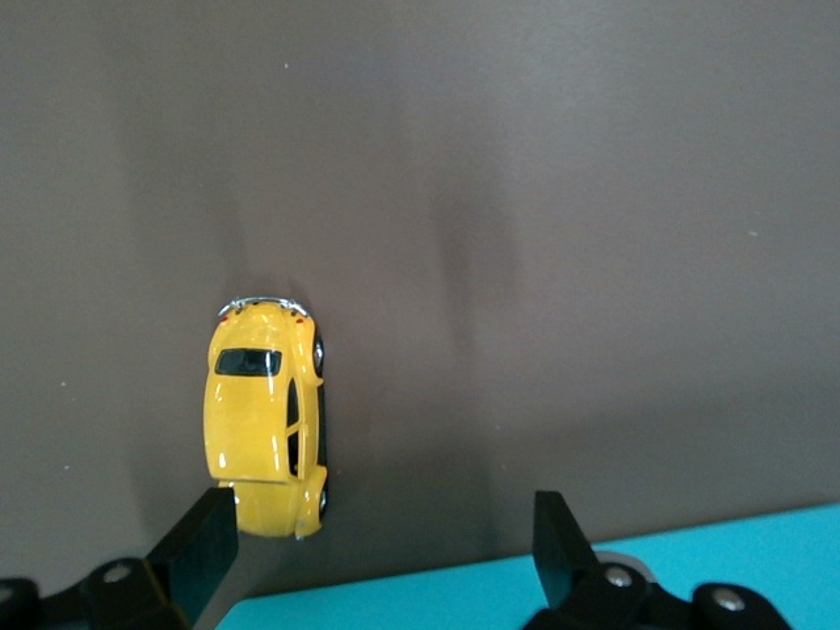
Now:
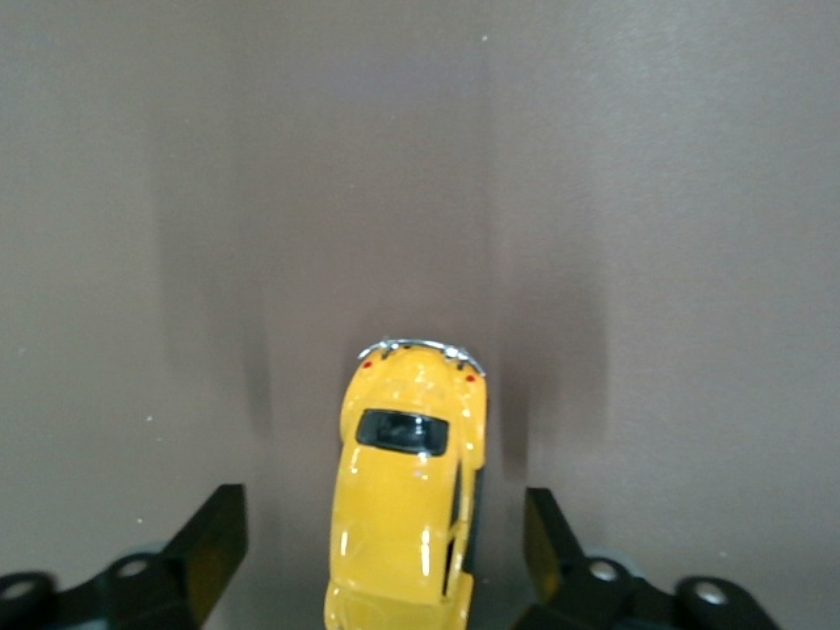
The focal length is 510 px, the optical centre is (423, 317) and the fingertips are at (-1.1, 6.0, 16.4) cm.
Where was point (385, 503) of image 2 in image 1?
[239, 412]
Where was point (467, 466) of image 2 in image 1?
[301, 382]
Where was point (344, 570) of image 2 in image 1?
[215, 463]
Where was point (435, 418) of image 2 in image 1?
[271, 350]
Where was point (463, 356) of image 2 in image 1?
[294, 305]
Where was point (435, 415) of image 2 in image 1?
[271, 349]
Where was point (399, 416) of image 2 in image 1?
[246, 352]
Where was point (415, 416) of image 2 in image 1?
[257, 351]
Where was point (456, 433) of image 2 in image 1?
[287, 360]
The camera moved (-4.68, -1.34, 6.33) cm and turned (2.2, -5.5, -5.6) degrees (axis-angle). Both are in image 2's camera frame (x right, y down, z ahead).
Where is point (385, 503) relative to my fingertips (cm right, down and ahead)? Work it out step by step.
Match in image 1: (239, 412)
Lens distortion: small
Corrected for the turn = (239, 412) rotated by (-2.2, 5.5, 5.6) degrees = (282, 414)
Parallax in x = 282 - 385 = -103 px
Pixels from centre = 282 - 423 = -141 px
Depth = (focal length * move right - pixels from centre * move ahead) / parallax = (510 * (-4.68) - (-141) * 6.33) / (-103) = (-2386.8 - (-892.53)) / (-103) = -1494.27 / (-103) = 14.5 cm
Right of the camera = (x - centre x) * depth / focal length = (385 - 423) * 14.5 / 510 = -1.1 cm
Down from the camera = (y - centre y) * depth / focal length = (503 - 317) * 14.5 / 510 = 5.3 cm
From the fingertips = (right, down, depth) - fingertips = (-1.1, 5.3, 14.5) - (-1.1, 6.0, 16.4) = (0.0, -0.7, -1.9) cm
Would the fingertips close on that exact spot? yes
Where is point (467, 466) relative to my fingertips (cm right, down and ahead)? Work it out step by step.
Match in image 1: (301, 382)
Lens distortion: small
Corrected for the turn = (301, 382) rotated by (-2.2, 5.5, 5.6) degrees = (345, 391)
Parallax in x = 345 - 467 = -122 px
Pixels from centre = 345 - 423 = -78 px
Depth = (focal length * move right - pixels from centre * move ahead) / parallax = (510 * (-4.68) - (-78) * 6.33) / (-122) = (-2386.8 - (-493.74)) / (-122) = -1893.06 / (-122) = 15.5 cm
Right of the camera = (x - centre x) * depth / focal length = (467 - 423) * 15.5 / 510 = 1.3 cm
Down from the camera = (y - centre y) * depth / focal length = (466 - 317) * 15.5 / 510 = 4.5 cm
From the fingertips = (right, down, depth) - fingertips = (1.3, 4.5, 15.5) - (-1.1, 6.0, 16.4) = (2.4, -1.5, -0.9) cm
Would the fingertips close on that exact spot? maybe
